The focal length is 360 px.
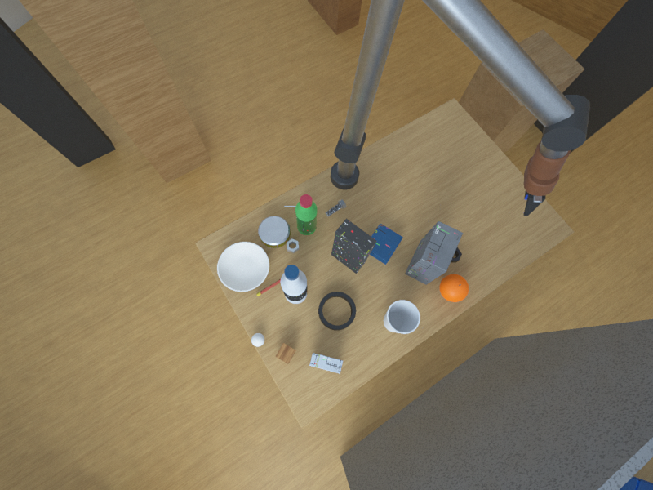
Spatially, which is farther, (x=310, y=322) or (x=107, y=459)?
(x=107, y=459)

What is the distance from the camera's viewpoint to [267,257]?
940mm

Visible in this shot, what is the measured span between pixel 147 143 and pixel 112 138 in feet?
1.93

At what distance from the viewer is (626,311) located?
6.192 feet

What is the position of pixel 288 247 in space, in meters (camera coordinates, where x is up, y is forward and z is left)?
(-0.008, 0.965, 0.103)

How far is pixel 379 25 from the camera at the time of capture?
0.55 meters

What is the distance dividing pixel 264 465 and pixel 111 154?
183.4cm

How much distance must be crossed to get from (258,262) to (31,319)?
1.52 metres

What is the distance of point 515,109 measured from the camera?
1.53 metres

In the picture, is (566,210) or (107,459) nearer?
(107,459)

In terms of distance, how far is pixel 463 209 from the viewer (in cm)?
104.1

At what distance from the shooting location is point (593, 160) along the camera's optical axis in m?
2.17

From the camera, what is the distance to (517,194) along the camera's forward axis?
3.491 feet

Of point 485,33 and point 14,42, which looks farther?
point 14,42

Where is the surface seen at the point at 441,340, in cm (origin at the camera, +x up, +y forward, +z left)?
(-47.9, 180.1, -57.8)

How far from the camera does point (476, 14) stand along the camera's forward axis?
0.49 m

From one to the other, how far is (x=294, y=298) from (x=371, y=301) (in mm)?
218

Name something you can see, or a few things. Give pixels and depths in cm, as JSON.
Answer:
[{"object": "bowl", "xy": [242, 266], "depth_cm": 95.7}, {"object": "box", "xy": [434, 253], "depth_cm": 83.4}, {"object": "cup", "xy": [402, 317], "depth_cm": 93.3}]
